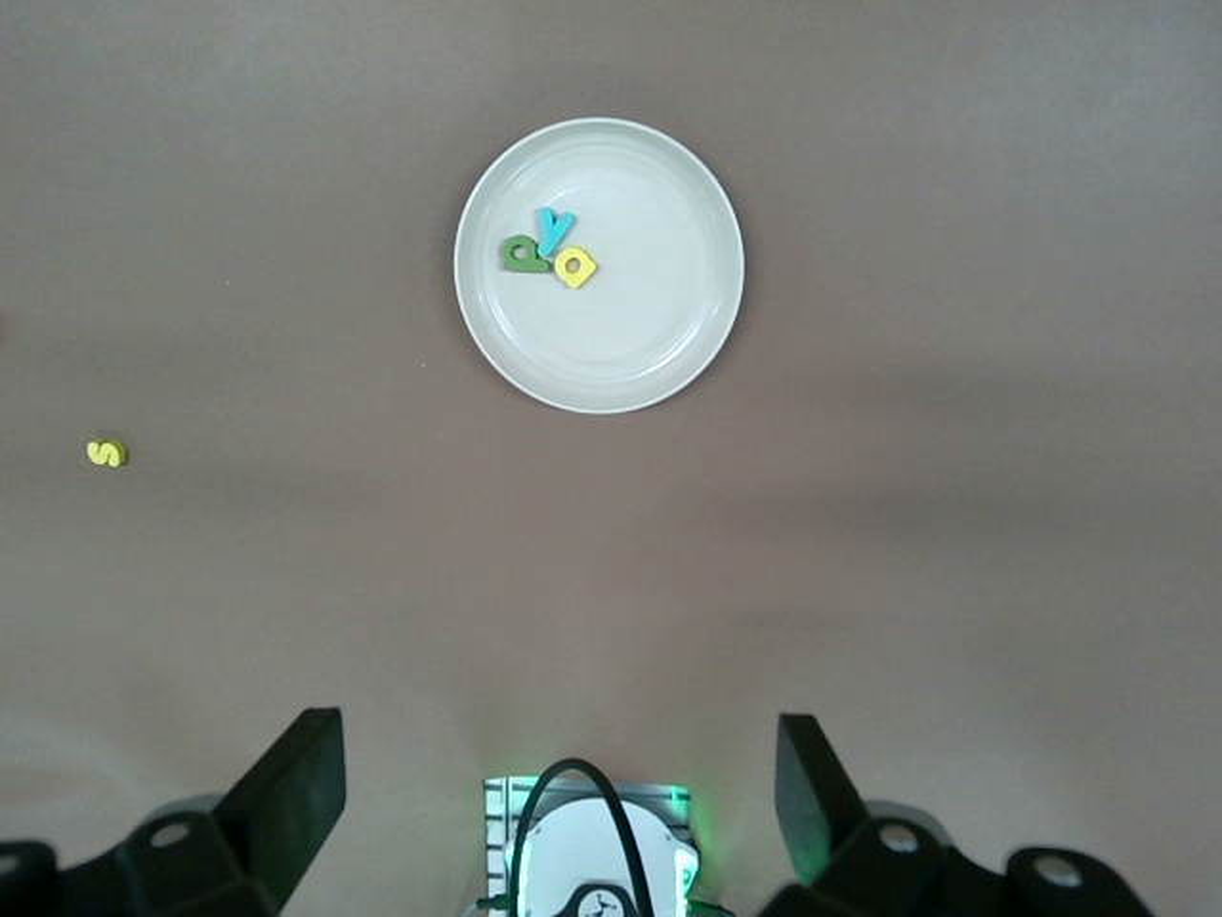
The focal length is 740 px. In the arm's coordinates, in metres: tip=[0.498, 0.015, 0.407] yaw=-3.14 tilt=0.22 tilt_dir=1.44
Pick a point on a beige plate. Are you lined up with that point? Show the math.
Beige plate: pixel (669, 335)
Where the gripper would land: (610, 359)
Gap right in the image ≈ 0.042 m
Gap up in the image ≈ 0.018 m
Image right, in the arm's axes = (cos(yaw), sin(yaw)) = (cos(-3.14), sin(-3.14)) = (-1.000, -0.002)
Image up, in the arm's axes = (-sin(yaw), cos(yaw)) = (0.002, -1.000)
Move = gap right × image right + gap up × image up = 0.042 × (-1.000, -0.002) + 0.018 × (0.002, -1.000) = (-0.042, -0.018) m
Target = tip + move = (0.498, 0.015) + (-0.042, -0.018) = (0.456, -0.003) m
Length of the move = √((-0.042)² + (-0.018)²) = 0.046 m
Lined up (within 0.02 m)? 0.046 ≥ 0.02, so no
